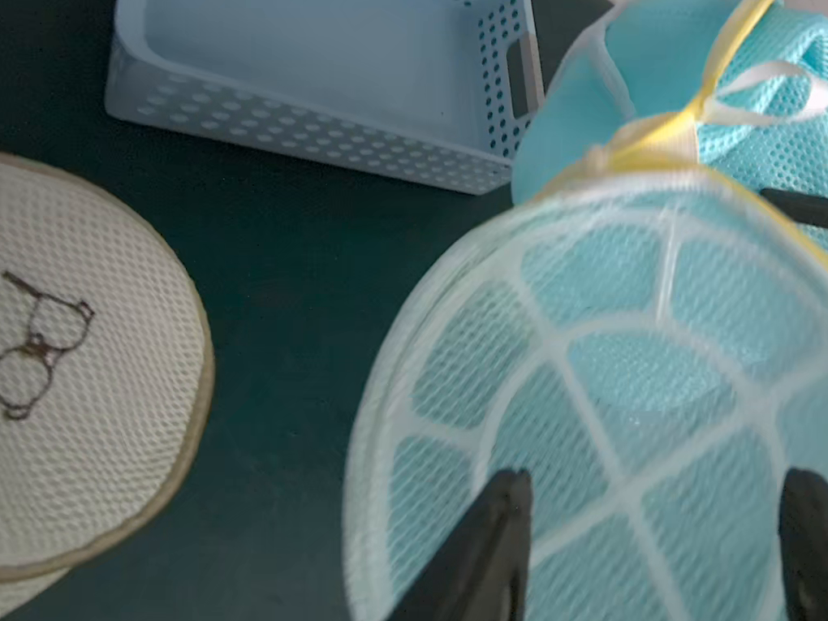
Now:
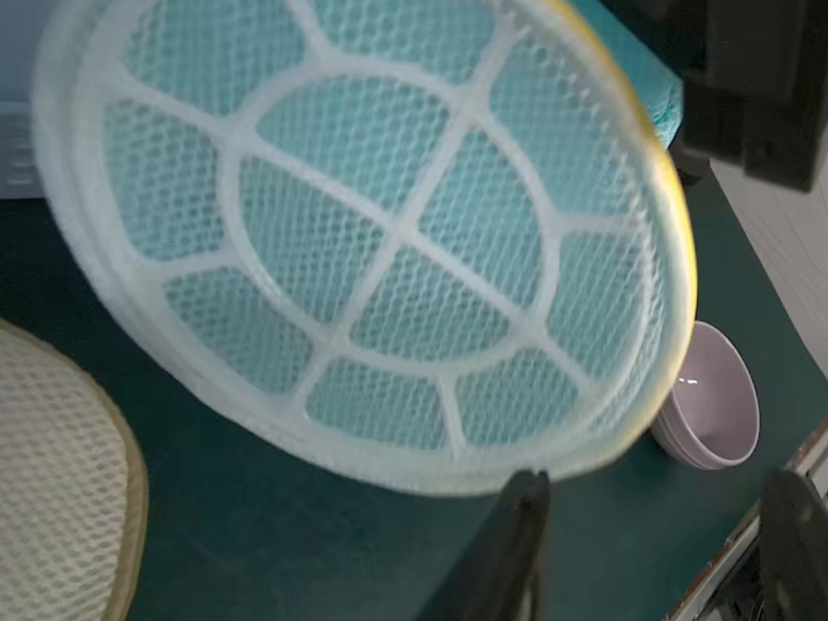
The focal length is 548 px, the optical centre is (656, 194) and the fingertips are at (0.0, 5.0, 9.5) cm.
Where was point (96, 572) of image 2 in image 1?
[171, 433]
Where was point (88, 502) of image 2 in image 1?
[174, 378]
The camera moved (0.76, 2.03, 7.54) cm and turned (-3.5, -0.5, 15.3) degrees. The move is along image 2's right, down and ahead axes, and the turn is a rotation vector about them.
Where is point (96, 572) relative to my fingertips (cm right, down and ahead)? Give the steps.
Same point in image 1: (171, 433)
Lens distortion: small
Without the rotation = (171, 433) rotated by (3.5, 0.5, -15.3) degrees = (267, 506)
Shift in x = 267 - 96 = 171 px
Pixels from centre = 267 - 656 = -389 px
Depth = (focal length * move right - pixels from centre * move ahead) / shift = (548 * 0.76 - (-389) * 7.54) / 171 = (416.48 - (-2933.06)) / 171 = 3349.54 / 171 = 19.6 cm
Right of the camera: about -20.1 cm
Down from the camera: about 12.8 cm
Offset = (right, down, depth) - fingertips = (-20.1, 12.8, 19.6) - (0.0, 5.0, 9.5) = (-20.1, 7.8, 10.1) cm
If I closed now, would that point be between the fingertips? no
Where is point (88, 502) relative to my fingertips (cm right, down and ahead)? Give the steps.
Same point in image 1: (174, 378)
Lens distortion: small
Without the rotation = (174, 378) rotated by (3.5, 0.5, -15.3) degrees = (253, 456)
Shift in x = 253 - 88 = 165 px
Pixels from centre = 253 - 656 = -403 px
Depth = (focal length * move right - pixels from centre * move ahead) / shift = (548 * 0.76 - (-403) * 7.54) / 165 = (416.48 - (-3038.62)) / 165 = 3455.1 / 165 = 20.9 cm
Right of the camera: about -21.8 cm
Down from the camera: about 11.0 cm
Offset = (right, down, depth) - fingertips = (-21.8, 11.0, 20.9) - (0.0, 5.0, 9.5) = (-21.8, 6.0, 11.4) cm
If I closed now, would that point be between the fingertips? no
